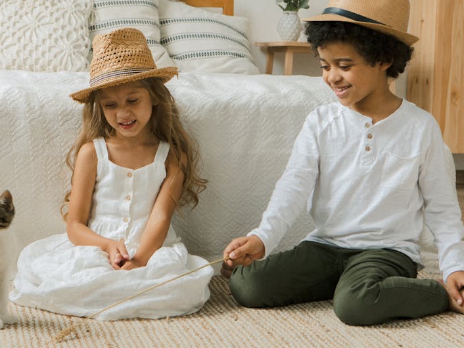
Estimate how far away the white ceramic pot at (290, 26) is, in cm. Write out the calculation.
Opposite edges: (289, 11), (289, 42)
True span ≈ 14.6 cm
Span in the image = 42 − 11 = 31 px
Focal length ≈ 790 px
Depth = focal length × true span / span in the image = 790 × 14.6 / 31 = 372.1 cm
